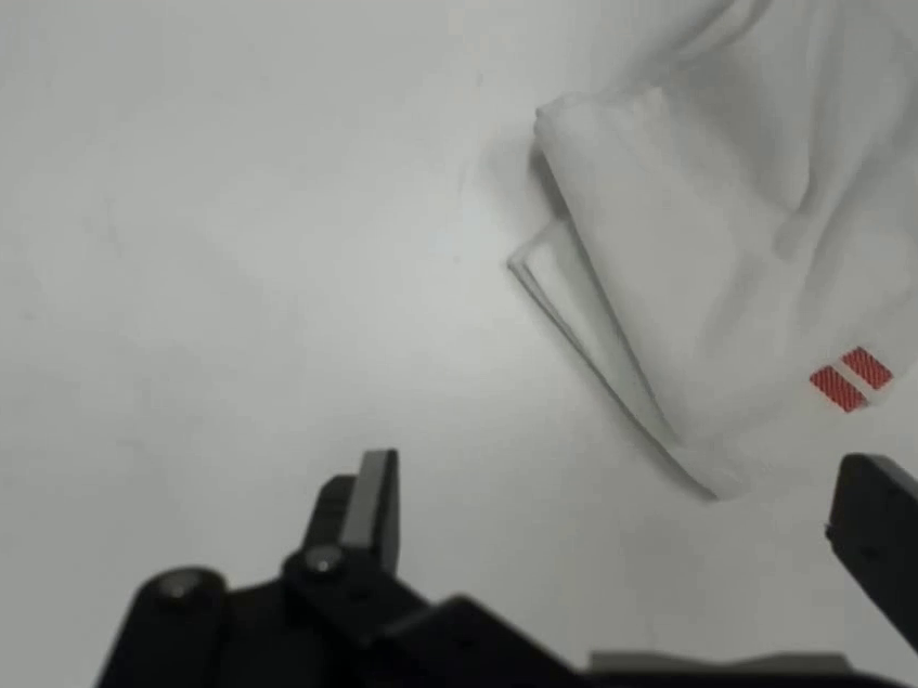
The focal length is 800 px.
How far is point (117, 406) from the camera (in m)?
0.359
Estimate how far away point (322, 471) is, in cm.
35.0
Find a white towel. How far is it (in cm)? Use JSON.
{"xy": [802, 196], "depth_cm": 31.7}
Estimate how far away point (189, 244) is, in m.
0.358
